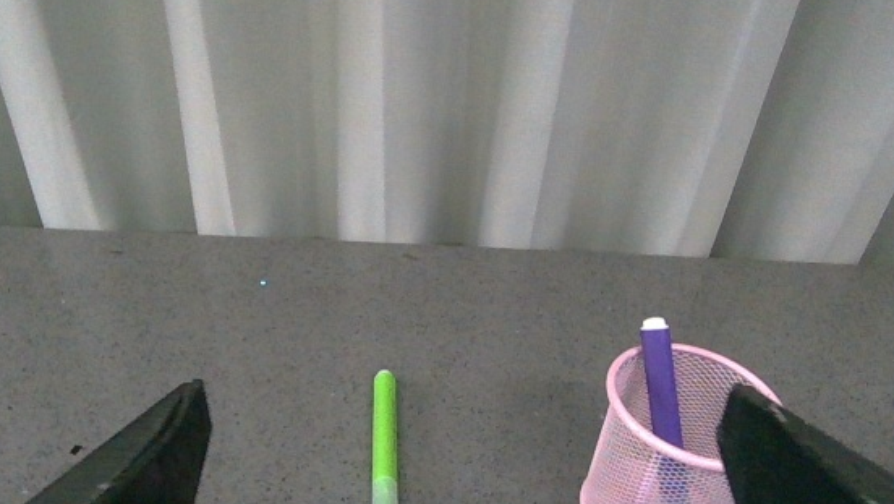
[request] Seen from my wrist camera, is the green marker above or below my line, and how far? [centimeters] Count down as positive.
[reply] 23.3
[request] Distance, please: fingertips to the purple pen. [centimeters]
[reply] 28.3
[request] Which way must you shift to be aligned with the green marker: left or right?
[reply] left
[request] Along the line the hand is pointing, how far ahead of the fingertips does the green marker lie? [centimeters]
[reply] 24.8
